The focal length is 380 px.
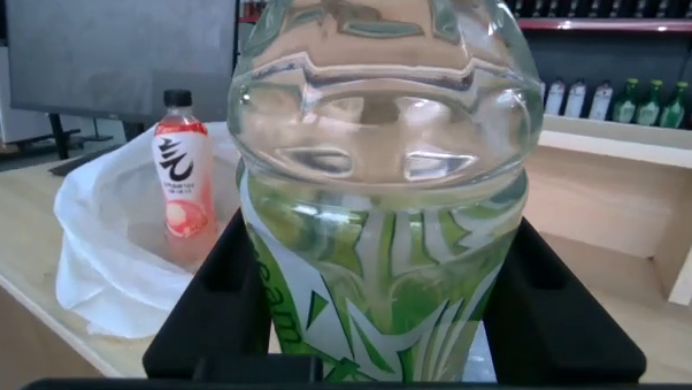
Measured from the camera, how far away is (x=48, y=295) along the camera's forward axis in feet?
1.382

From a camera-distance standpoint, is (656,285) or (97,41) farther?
(97,41)

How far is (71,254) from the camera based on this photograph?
0.389 m

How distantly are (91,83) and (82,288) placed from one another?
1.924 feet

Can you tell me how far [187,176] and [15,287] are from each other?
0.773 feet

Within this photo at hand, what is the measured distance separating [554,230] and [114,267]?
0.590 metres

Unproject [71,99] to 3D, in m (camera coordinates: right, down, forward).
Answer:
(-0.587, -0.205, 0.801)

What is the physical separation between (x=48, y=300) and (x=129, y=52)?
0.537 meters

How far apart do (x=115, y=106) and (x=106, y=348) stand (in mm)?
598

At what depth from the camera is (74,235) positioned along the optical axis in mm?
392

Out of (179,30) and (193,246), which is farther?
(179,30)

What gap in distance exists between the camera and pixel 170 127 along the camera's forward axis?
0.420 m

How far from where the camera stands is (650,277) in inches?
18.59

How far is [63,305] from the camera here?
1.190 feet

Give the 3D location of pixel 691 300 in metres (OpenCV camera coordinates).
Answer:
(0.394, 0.121, 0.430)

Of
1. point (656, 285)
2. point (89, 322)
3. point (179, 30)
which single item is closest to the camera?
point (89, 322)

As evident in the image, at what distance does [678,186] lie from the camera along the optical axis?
472 millimetres

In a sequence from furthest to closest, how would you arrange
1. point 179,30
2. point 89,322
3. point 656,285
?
point 179,30 > point 656,285 > point 89,322

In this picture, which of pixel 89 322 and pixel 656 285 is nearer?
pixel 89 322

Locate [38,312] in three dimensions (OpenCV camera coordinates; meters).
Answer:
(-0.321, 0.123, 0.393)

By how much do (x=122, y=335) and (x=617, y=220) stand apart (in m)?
0.618

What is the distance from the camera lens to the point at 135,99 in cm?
76.0

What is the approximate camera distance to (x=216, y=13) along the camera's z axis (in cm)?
68.5
